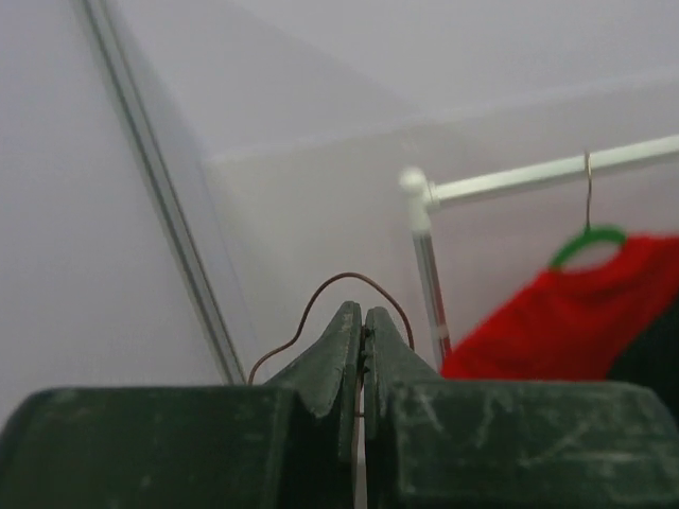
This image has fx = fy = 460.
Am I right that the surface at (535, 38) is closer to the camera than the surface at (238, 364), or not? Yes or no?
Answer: yes
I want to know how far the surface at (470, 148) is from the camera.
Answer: 64.9 centimetres
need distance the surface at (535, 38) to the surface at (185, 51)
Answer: 47.0 centimetres
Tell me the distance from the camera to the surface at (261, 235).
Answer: 72.2 centimetres
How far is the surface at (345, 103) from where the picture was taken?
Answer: 64.1 centimetres
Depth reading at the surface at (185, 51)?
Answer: 63.2 centimetres
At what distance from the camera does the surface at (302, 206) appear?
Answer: 69.9 centimetres
